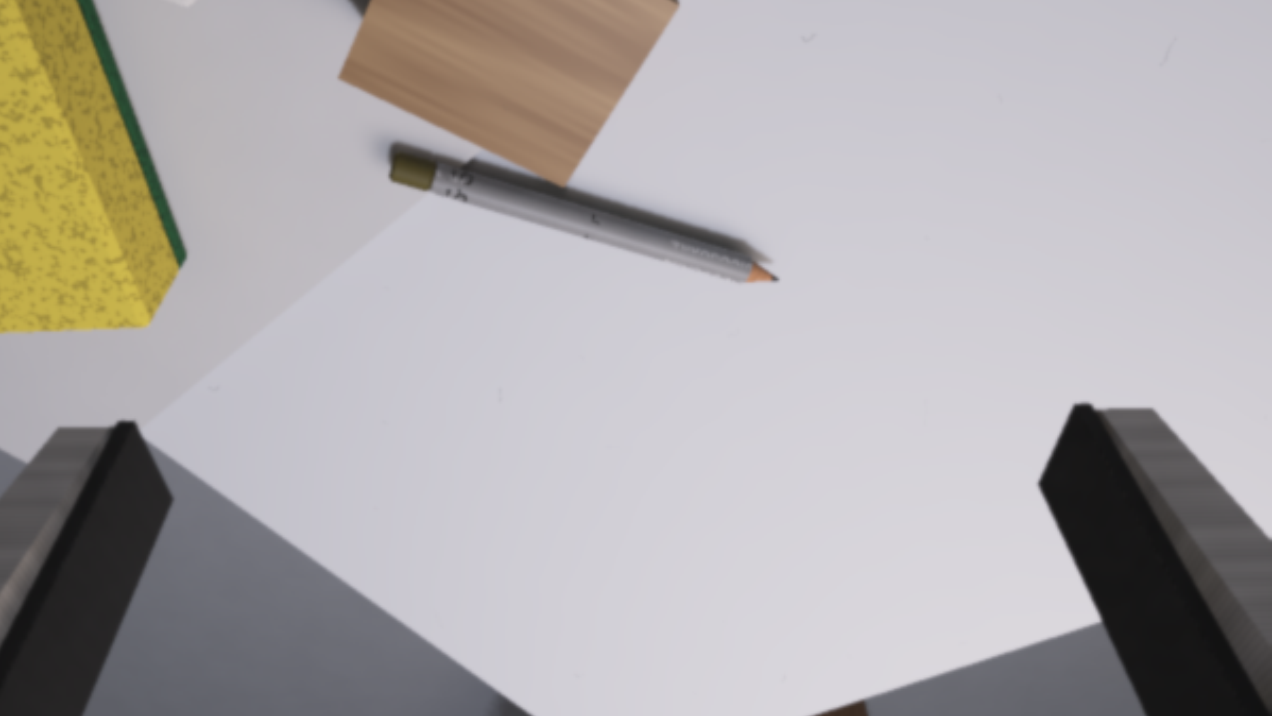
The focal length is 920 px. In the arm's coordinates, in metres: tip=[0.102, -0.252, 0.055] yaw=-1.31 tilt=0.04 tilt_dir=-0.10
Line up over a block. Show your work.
Block: at (510, 11)
Where the gripper would land: (587, 38)
Error right in the picture ≈ -0.016 m
Error up in the picture ≈ 0.006 m
Picture right, in the arm's axes = (cos(yaw), sin(yaw)) = (cos(-1.31), sin(-1.31)) = (0.258, -0.966)
Picture up, in the arm's axes = (-sin(yaw), cos(yaw)) = (0.966, 0.258)
Move = error right · picture right + error up · picture up = -0.016 · (0.258, -0.966) + 0.006 · (0.966, 0.258) = (0.002, 0.017) m
Goal = tip + move = (0.102, -0.252) + (0.002, 0.017) = (0.104, -0.235) m
Distance to move = √(0.002² + 0.017²) = 0.017 m
Lined up already (within 0.02 m)? 0.017 < 0.02, so yes
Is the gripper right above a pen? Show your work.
Pen: at (574, 219)
Where the gripper would land: (587, 38)
Error right in the picture ≈ -0.005 m
Error up in the picture ≈ -0.060 m
Picture right, in the arm's axes = (cos(yaw), sin(yaw)) = (cos(-1.31), sin(-1.31)) = (0.258, -0.966)
Picture up, in the arm's axes = (-sin(yaw), cos(yaw)) = (0.966, 0.258)
Move = error right · picture right + error up · picture up = -0.005 · (0.258, -0.966) + (-0.060) · (0.966, 0.258) = (-0.059, -0.011) m
Goal = tip + move = (0.102, -0.252) + (-0.059, -0.011) = (0.043, -0.263) m
Distance to move = √((-0.059)² + (-0.011)²) = 0.060 m
Lined up (within 0.02 m)? 0.060 ≥ 0.02, so no
